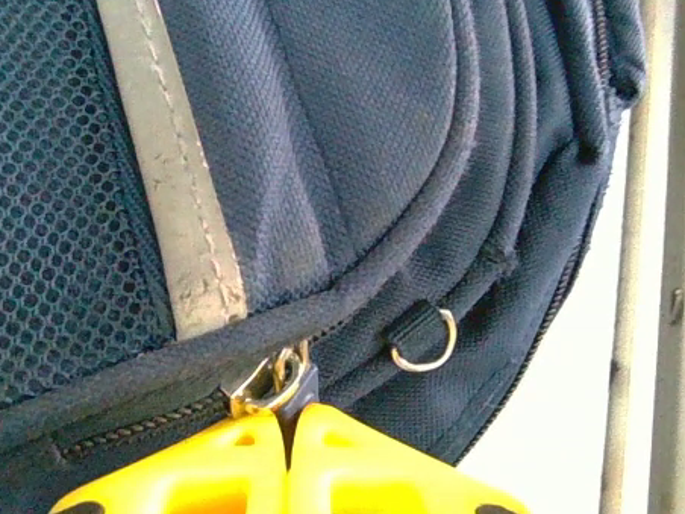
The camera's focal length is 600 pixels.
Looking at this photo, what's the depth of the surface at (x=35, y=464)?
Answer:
~8.6 centimeters.
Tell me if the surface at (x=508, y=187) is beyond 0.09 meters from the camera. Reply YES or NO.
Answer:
YES.
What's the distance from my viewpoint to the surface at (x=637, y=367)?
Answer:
~20.0 centimeters.
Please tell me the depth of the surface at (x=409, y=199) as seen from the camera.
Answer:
~10.0 centimeters.
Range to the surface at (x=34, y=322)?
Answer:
~8.3 centimeters.
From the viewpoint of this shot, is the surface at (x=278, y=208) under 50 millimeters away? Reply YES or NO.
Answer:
NO.
